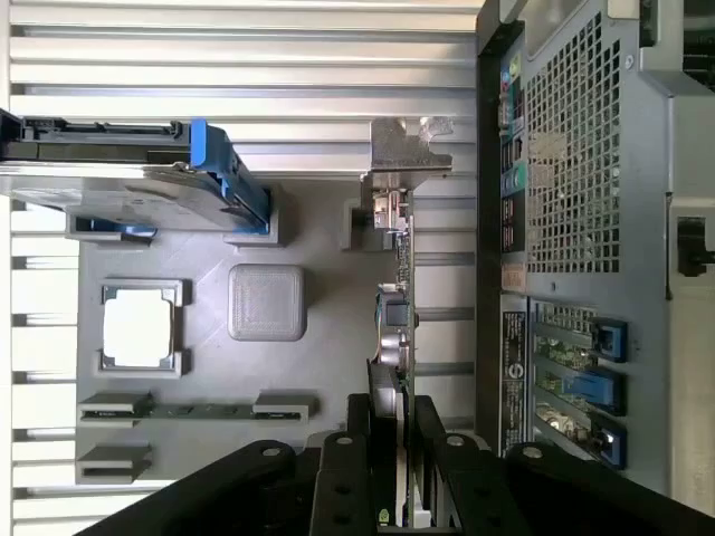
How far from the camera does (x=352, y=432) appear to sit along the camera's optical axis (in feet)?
0.372

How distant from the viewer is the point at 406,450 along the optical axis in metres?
0.130

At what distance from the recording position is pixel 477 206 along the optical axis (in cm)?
29.9

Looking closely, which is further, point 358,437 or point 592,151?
point 592,151

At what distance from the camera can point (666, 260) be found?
0.474 feet

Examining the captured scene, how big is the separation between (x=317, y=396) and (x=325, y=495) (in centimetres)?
22.4

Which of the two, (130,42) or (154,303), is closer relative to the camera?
(154,303)

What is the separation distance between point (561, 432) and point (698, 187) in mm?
151

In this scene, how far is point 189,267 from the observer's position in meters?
0.298

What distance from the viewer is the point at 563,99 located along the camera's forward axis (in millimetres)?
215

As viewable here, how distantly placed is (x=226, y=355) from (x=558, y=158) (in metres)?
0.234

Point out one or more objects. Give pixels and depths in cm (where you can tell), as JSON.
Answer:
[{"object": "gpu", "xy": [393, 295]}, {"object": "CPU chip", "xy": [140, 326], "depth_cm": 28.1}]

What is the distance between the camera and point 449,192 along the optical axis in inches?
12.31

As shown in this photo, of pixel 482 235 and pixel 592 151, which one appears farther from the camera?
pixel 482 235

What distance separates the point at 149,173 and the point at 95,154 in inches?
0.73

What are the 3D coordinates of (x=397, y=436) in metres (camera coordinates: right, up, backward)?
(0.012, -0.048, -0.129)

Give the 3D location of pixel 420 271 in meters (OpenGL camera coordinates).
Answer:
(0.045, 0.001, -0.313)

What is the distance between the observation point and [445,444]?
0.348 ft
